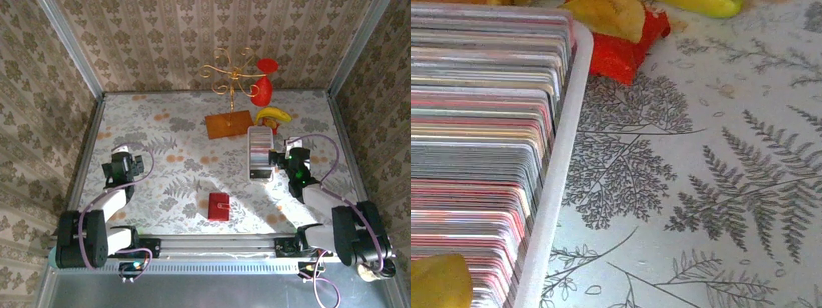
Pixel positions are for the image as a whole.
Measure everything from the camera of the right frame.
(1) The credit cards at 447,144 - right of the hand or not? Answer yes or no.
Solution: No.
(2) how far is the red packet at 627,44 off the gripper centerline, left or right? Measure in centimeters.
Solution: Roughly 1.9 centimeters left.
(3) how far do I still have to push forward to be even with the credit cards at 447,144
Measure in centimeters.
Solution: The credit cards at 447,144: 6.2 centimeters.
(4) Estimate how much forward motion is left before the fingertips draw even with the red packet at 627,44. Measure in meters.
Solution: Roughly 0.156 meters ahead of the tips.
